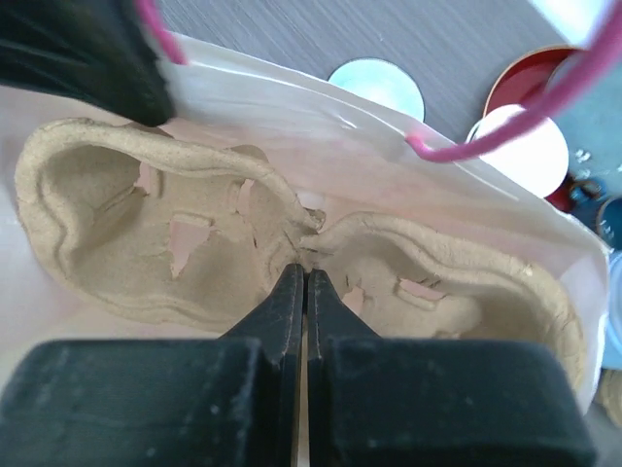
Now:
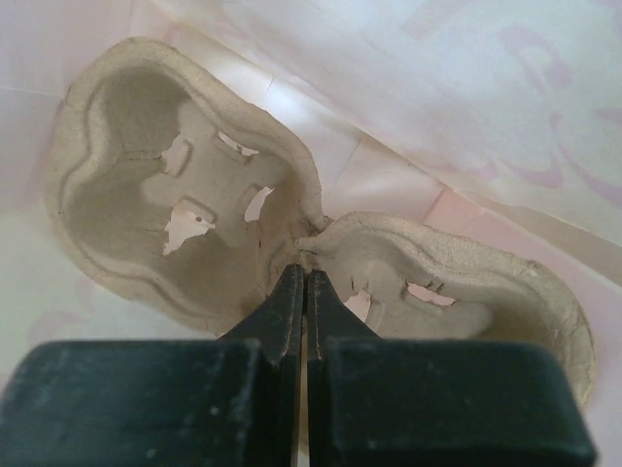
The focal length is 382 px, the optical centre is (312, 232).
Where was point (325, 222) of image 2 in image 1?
moved
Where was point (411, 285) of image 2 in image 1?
moved
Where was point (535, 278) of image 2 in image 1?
moved
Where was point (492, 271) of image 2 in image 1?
moved
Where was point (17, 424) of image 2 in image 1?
on the gripper
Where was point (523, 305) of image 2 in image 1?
moved
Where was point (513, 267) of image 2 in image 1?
moved
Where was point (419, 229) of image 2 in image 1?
moved
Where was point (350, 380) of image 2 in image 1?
on the gripper
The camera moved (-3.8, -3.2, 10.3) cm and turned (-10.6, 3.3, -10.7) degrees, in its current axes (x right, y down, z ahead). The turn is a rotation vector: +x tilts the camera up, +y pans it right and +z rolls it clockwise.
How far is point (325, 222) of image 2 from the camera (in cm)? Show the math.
In image 1: it moved, so can't triangulate
Depth: about 15.3 cm
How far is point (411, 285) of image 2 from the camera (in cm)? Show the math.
In image 1: it moved, so can't triangulate
Depth: about 16.2 cm
